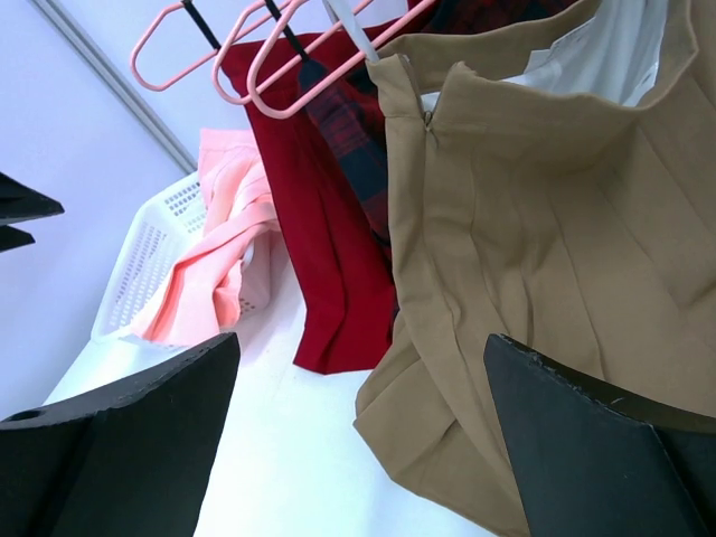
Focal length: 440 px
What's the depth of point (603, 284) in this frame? About 371 mm
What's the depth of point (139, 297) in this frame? About 696 mm
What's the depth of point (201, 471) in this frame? About 118 mm
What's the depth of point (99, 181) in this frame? About 863 mm
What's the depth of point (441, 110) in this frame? About 252 mm
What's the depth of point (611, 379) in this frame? About 354 mm
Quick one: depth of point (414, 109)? About 258 mm
